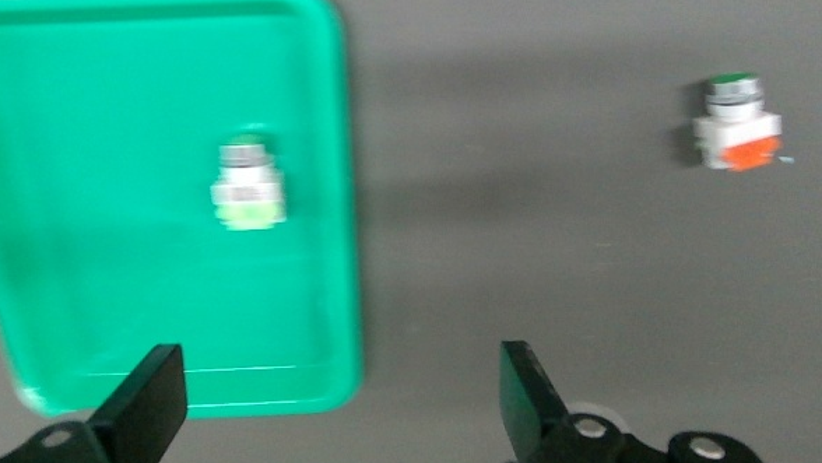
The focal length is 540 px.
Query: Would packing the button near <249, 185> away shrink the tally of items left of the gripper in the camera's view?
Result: Yes.
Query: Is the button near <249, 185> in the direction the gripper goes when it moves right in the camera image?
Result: No.
